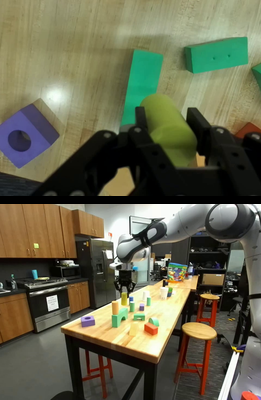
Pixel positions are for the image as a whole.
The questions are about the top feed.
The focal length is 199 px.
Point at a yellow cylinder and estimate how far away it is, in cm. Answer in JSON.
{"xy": [170, 122], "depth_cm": 14.6}
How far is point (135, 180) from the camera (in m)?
0.110
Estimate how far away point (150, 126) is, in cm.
15.2
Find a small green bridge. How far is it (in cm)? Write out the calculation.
Pixel: (218, 55)
Opposite edges: (214, 40), (219, 69)
Size in pixels = √((219 - 214)² + (69 - 40)²) = 29 px
Physical size ≈ 4.0 cm
Depth = focal length · physical size / size in pixels = 199 · 4.0 / 29 = 27.4 cm
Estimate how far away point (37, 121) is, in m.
0.328
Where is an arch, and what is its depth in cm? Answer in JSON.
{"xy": [144, 76], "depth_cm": 24.6}
